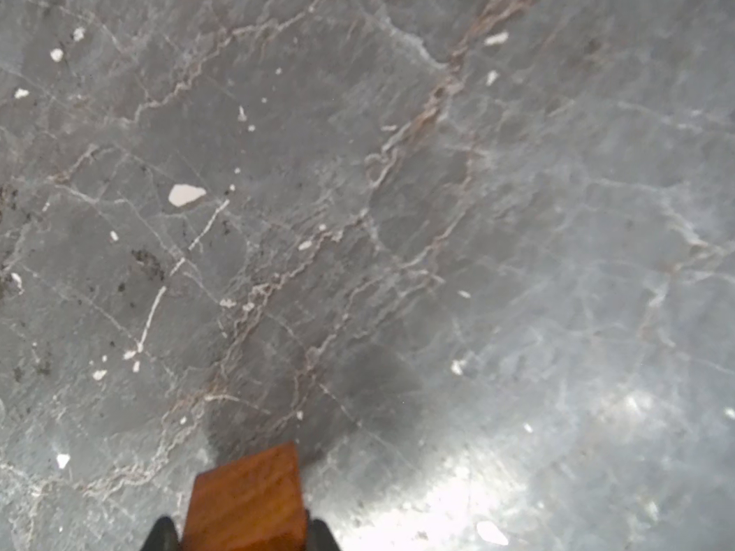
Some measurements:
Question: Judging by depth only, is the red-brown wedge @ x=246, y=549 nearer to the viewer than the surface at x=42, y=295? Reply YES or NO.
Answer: YES

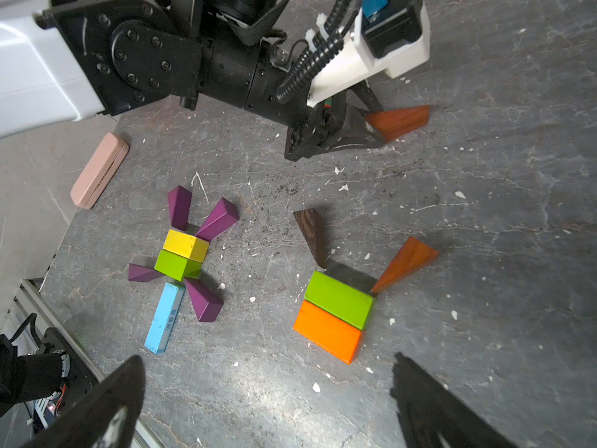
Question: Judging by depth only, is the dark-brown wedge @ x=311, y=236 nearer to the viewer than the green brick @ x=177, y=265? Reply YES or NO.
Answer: YES

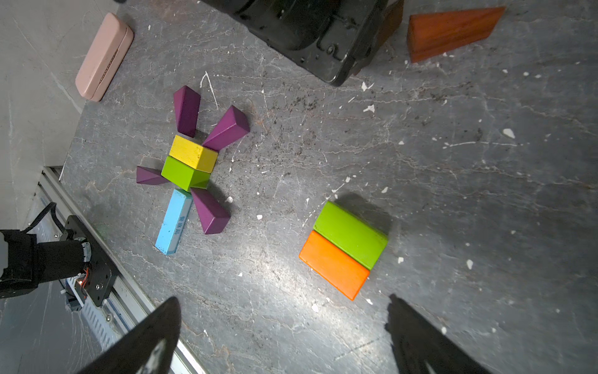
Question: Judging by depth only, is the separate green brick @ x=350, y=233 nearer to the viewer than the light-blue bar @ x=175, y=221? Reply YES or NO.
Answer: YES

